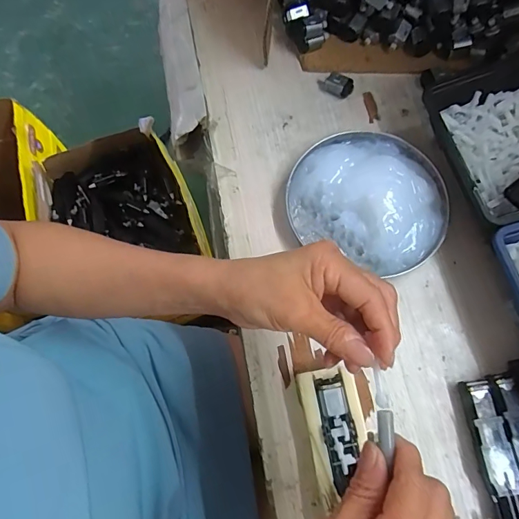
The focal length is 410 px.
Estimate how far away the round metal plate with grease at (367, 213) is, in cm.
38.1
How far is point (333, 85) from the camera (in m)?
0.42
